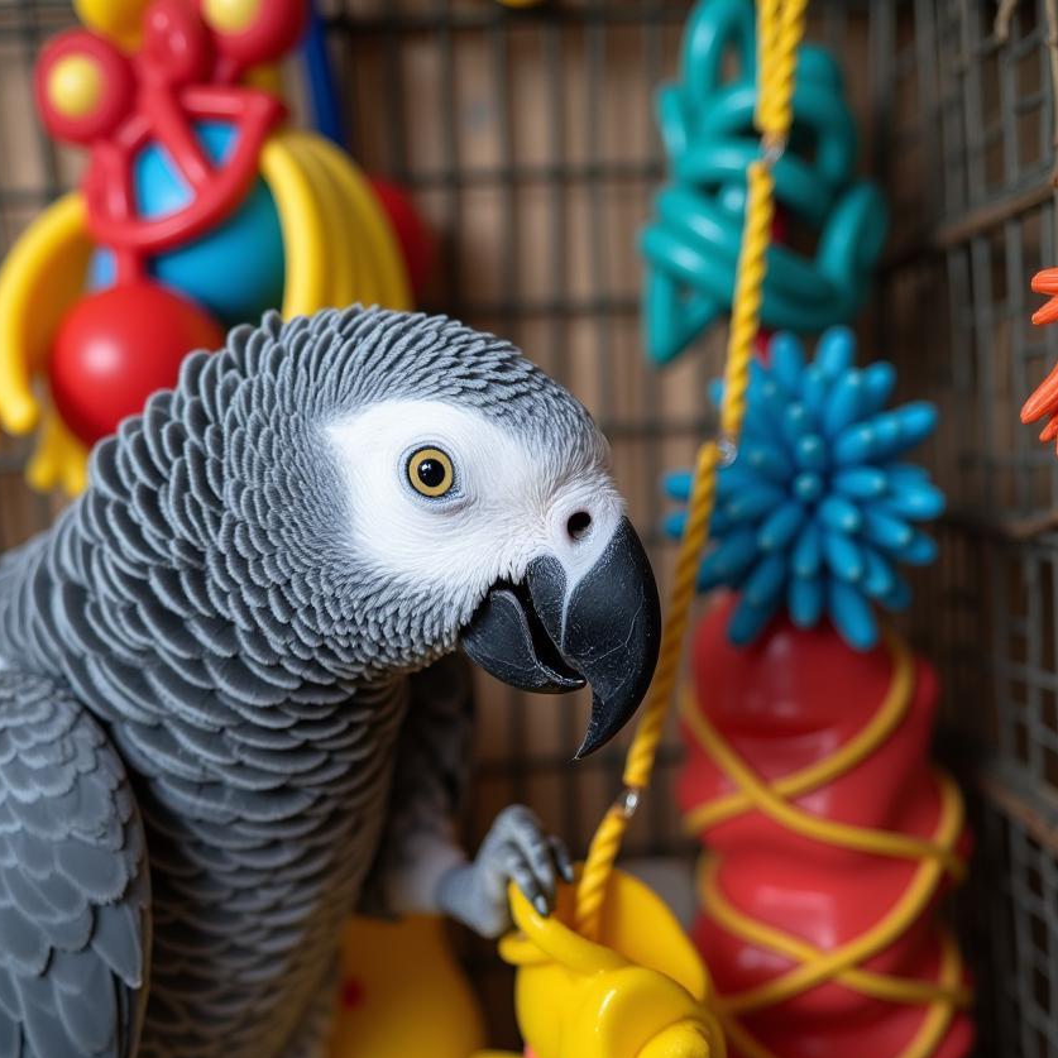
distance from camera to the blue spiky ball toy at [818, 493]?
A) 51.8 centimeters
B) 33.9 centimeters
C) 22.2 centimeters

B) 33.9 centimeters

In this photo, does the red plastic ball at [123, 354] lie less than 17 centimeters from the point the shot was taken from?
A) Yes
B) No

B) No

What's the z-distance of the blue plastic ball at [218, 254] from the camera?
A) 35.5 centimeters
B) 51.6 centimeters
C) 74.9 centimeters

A) 35.5 centimeters

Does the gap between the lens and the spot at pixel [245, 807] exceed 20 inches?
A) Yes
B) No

B) No

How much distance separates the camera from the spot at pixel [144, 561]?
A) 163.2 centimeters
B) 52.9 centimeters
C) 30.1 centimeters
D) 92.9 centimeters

C) 30.1 centimeters

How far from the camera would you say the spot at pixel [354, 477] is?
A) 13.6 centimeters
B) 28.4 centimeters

B) 28.4 centimeters

